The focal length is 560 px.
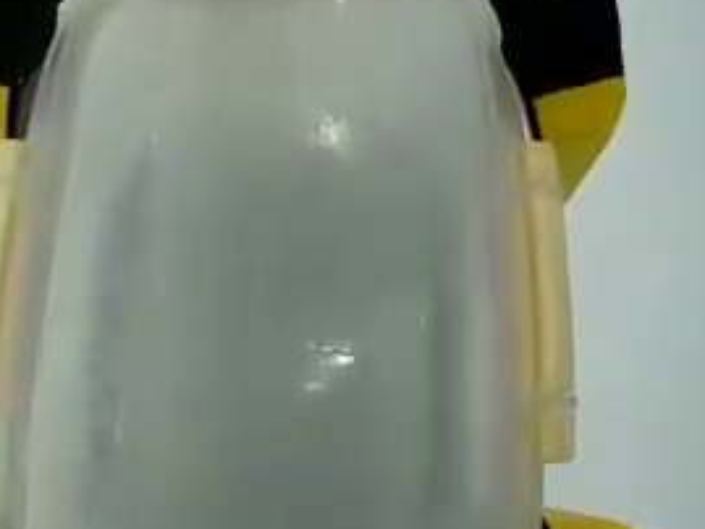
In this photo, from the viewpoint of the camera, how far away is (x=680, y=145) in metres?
0.195

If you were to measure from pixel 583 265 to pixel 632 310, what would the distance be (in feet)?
0.080

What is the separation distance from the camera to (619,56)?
97 mm

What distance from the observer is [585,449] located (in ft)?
0.526

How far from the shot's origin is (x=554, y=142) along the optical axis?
0.383 feet

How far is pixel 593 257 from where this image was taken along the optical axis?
17.9cm

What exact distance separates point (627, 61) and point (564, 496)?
0.171 meters

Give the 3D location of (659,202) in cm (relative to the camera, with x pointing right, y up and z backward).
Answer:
(11.7, 2.2, -18.7)

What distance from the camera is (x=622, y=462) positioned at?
0.160 m

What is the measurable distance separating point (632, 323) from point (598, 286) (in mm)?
18

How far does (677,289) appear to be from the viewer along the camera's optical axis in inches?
6.99

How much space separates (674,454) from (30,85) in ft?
0.728

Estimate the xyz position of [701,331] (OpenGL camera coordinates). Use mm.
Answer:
(129, -24, -174)

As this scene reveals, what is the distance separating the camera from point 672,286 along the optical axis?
0.584 ft

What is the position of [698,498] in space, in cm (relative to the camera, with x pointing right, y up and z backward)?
(12.6, -8.2, -15.7)

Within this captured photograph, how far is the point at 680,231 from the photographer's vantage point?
0.603 ft
